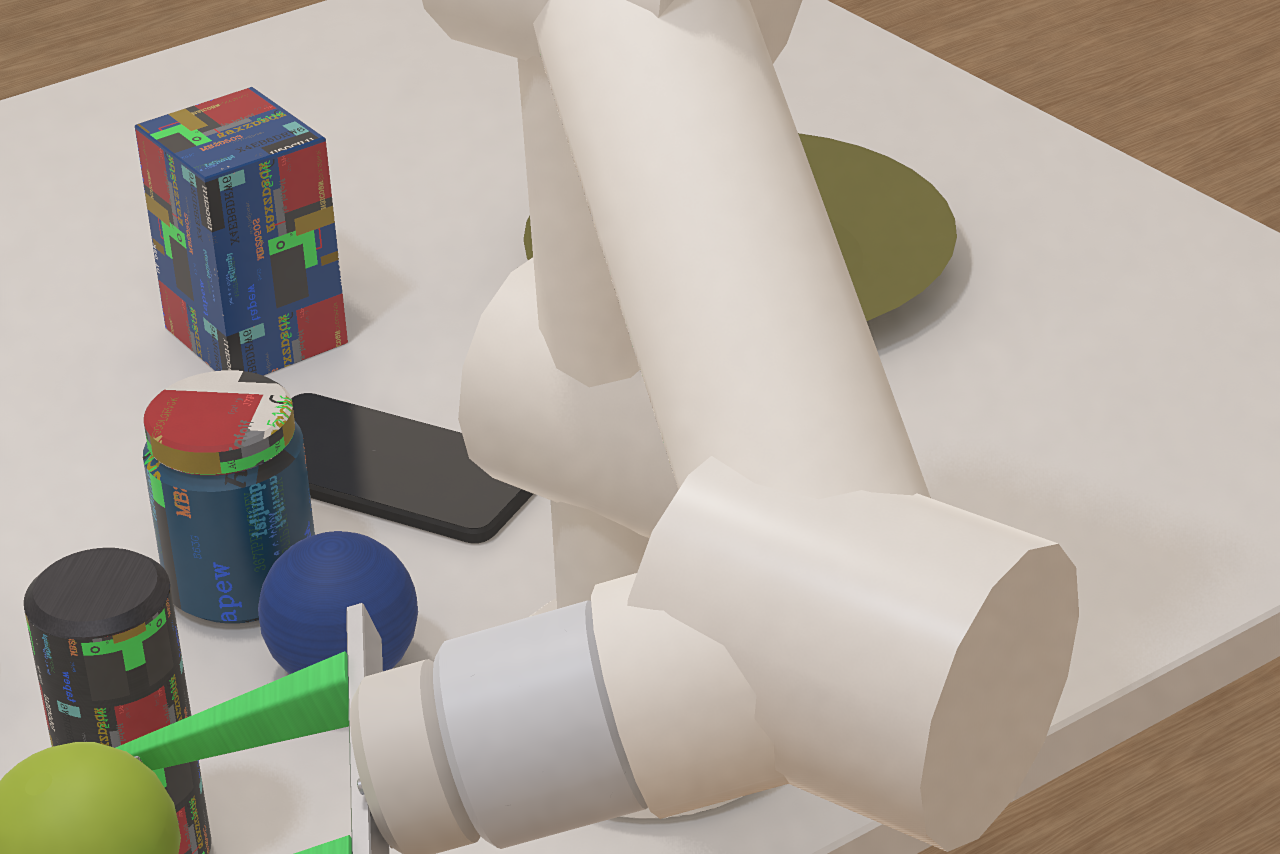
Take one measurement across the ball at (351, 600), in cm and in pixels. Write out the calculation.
Actual size ≈ 6.5 cm
Endpoints: (258, 605), (416, 598)
Size in pixels = √((416 − 258)² + (605 − 598)²) = 158 px
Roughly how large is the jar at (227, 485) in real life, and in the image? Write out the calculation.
Actual size ≈ 10.9 cm
Endpoints: (212, 372), (247, 621)
Size in pixels = √((247 − 212)² + (621 − 372)²) = 251 px
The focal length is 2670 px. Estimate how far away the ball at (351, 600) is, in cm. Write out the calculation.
Depth = focal length × actual size ÷ size in pixels = 2670 × 6.5 ÷ 158 = 109.8 cm
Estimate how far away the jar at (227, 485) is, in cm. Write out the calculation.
Depth = focal length × actual size ÷ size in pixels = 2670 × 10.9 ÷ 251 = 115.9 cm
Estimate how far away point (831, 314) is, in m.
0.812
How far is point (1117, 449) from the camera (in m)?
1.262
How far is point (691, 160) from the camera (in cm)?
82.9
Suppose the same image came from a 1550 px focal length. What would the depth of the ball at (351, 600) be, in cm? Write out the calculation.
Depth = focal length × actual size ÷ size in pixels = 1550 × 6.5 ÷ 158 = 63.8 cm
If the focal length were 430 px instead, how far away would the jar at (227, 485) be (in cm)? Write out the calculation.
Depth = focal length × actual size ÷ size in pixels = 430 × 10.9 ÷ 251 = 18.7 cm
